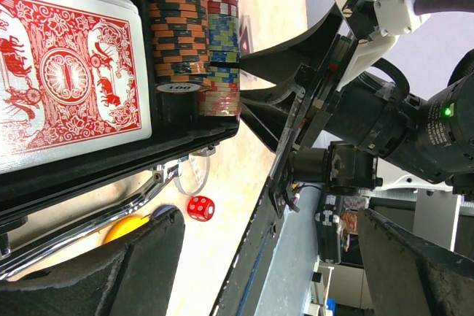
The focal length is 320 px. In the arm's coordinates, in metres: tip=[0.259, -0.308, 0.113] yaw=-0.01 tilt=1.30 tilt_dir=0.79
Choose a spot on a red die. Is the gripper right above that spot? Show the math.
Red die: at (201, 207)
Where the gripper would land: (107, 200)
Offset right in the picture ≈ 0.090 m
Offset up in the picture ≈ -0.022 m
Picture right, in the arm's axes = (cos(yaw), sin(yaw)) = (cos(-0.01), sin(-0.01)) = (1.000, -0.010)
Picture up, in the arm's axes = (-sin(yaw), cos(yaw)) = (0.010, 1.000)
Move = offset right × picture right + offset up × picture up = 0.090 × (1.000, -0.010) + (-0.022) × (0.010, 1.000) = (0.090, -0.023) m
Goal = tip + move = (0.259, -0.308) + (0.090, -0.023) = (0.349, -0.331) m
Length of the move = √(0.090² + (-0.023)²) = 0.093 m
Lined up (within 0.02 m)? 0.093 ≥ 0.02, so no
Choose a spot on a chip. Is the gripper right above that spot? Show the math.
Chip: at (167, 14)
Where the gripper would land: (107, 200)
Offset right in the picture ≈ 0.008 m
Offset up in the picture ≈ 0.103 m
Picture right, in the arm's axes = (cos(yaw), sin(yaw)) = (cos(-0.01), sin(-0.01)) = (1.000, -0.010)
Picture up, in the arm's axes = (-sin(yaw), cos(yaw)) = (0.010, 1.000)
Move = offset right × picture right + offset up × picture up = 0.008 × (1.000, -0.010) + 0.103 × (0.010, 1.000) = (0.009, 0.103) m
Goal = tip + move = (0.259, -0.308) + (0.009, 0.103) = (0.268, -0.205) m
Length of the move = √(0.009² + 0.103²) = 0.103 m
Lined up (within 0.02 m)? 0.103 ≥ 0.02, so no
